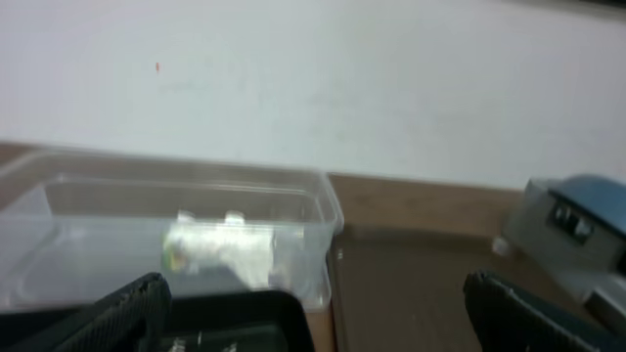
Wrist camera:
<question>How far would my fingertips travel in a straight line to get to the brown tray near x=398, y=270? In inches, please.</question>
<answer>13.3</answer>
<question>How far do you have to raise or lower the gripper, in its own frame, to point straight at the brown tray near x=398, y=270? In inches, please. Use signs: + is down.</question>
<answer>8.4</answer>
